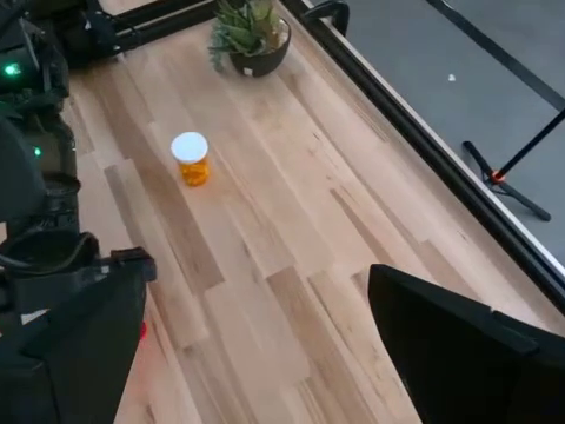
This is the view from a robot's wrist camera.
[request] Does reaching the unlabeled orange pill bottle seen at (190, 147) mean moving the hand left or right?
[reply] left
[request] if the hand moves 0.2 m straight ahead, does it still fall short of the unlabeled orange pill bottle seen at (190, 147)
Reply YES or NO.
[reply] YES
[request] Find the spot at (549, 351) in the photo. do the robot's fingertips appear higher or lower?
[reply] higher
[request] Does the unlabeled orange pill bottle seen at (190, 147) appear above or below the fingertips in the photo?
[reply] above
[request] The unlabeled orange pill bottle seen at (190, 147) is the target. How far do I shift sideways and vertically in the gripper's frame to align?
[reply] left 0.057 m, down 0.036 m
